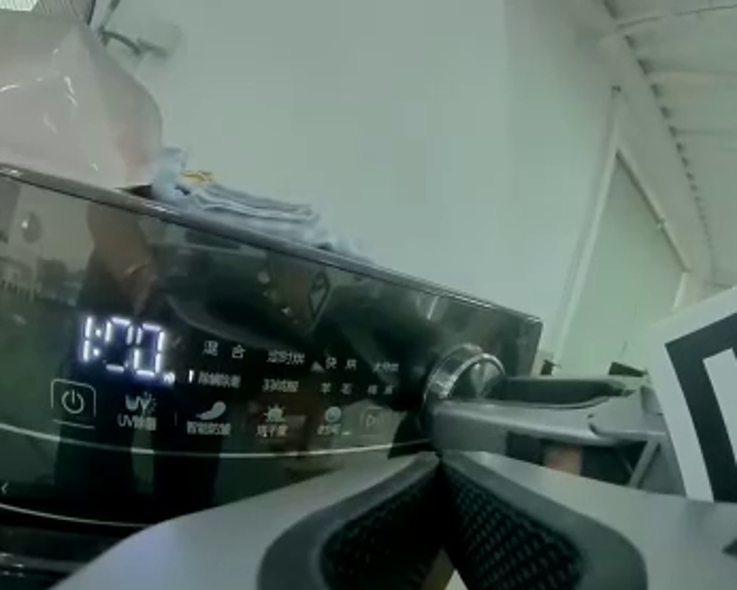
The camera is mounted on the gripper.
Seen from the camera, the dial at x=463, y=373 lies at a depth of 17.3 cm.
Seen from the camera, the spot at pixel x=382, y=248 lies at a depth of 101.8 cm.
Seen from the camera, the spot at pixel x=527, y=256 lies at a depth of 136.6 cm.
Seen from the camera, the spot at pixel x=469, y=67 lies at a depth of 99.1 cm.
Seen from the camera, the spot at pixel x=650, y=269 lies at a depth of 251.6 cm.
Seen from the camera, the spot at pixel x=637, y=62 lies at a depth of 134.2 cm.
